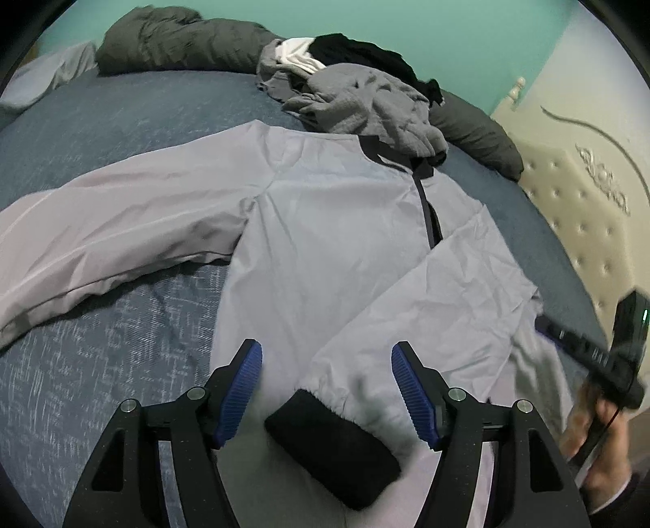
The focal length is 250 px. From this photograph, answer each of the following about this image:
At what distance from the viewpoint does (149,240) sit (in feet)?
0.448

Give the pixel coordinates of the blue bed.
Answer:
(122, 114)

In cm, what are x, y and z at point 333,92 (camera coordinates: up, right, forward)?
(35.4, 1.2, 37.8)

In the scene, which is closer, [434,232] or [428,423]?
[428,423]

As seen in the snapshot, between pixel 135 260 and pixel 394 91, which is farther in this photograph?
pixel 394 91

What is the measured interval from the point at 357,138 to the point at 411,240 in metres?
0.219

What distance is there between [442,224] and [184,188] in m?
0.318

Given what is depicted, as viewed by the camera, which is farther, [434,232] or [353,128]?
[353,128]

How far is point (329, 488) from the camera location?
0.114 m

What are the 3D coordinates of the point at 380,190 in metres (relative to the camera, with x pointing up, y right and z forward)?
(0.116, 0.067, 0.303)

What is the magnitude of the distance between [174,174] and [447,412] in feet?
0.845

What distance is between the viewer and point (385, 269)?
23.9cm

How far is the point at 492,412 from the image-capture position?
0.063 m

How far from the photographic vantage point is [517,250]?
0.471m

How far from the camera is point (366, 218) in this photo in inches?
10.56

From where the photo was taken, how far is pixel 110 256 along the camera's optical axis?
119mm

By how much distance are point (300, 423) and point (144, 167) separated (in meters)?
0.253

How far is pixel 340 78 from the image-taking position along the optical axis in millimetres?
399
